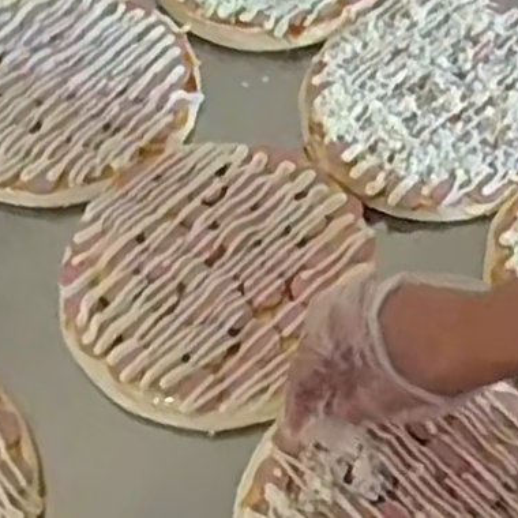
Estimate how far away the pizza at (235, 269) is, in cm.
58.4
